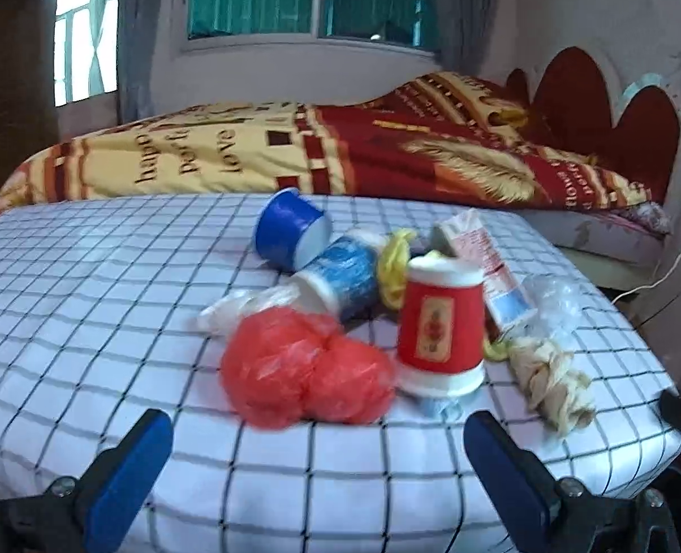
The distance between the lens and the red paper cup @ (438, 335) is 204 millimeters.
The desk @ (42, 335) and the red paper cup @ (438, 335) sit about 343 millimeters from each other.
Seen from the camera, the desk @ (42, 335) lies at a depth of 233 millimeters.
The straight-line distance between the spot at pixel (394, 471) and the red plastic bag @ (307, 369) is 81 millimeters.
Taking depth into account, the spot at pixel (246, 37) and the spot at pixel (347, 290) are 2049 millimeters apart.
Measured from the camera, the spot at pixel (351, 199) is 590 millimeters away.
